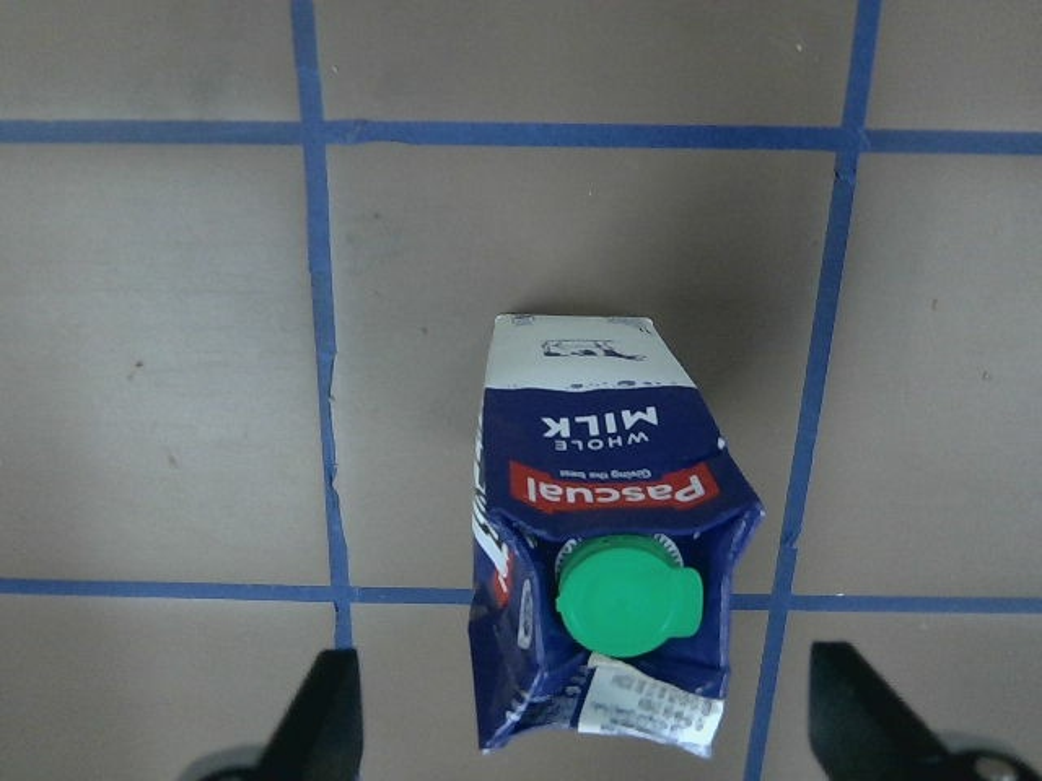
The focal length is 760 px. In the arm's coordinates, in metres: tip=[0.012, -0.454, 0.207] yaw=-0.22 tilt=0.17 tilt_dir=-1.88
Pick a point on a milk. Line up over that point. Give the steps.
Milk: at (603, 570)
Going straight down, the gripper lands at: (573, 595)
Offset right in the image ≈ 0.007 m
Offset up in the image ≈ 0.007 m
Image right, in the arm's axes = (cos(yaw), sin(yaw)) = (cos(-0.22), sin(-0.22)) = (0.976, -0.218)
Image up, in the arm's axes = (-sin(yaw), cos(yaw)) = (0.218, 0.976)
Move = offset right · image right + offset up · image up = 0.007 · (0.976, -0.218) + 0.007 · (0.218, 0.976) = (0.008, 0.005) m
Target = tip + move = (0.012, -0.454) + (0.008, 0.005) = (0.020, -0.449) m
Distance to move = √(0.008² + 0.005²) = 0.009 m
Already lined up (within 0.02 m)? 0.009 < 0.02, so yes
